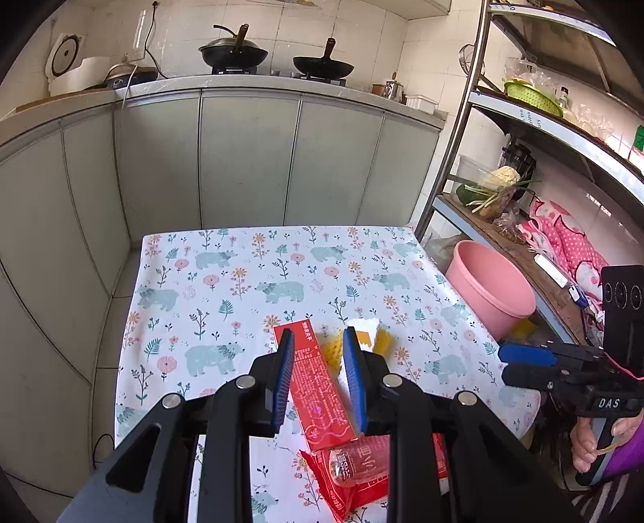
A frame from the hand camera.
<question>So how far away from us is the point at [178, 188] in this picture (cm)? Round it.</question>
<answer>87 centimeters</answer>
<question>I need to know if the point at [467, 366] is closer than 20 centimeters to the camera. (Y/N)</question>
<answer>N</answer>
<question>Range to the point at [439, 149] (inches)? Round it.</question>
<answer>43 inches</answer>
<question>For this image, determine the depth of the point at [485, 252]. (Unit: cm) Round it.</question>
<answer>49 centimeters</answer>
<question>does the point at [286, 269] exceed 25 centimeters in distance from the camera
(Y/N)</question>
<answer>Y</answer>
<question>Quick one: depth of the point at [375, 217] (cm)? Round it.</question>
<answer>133 centimeters</answer>
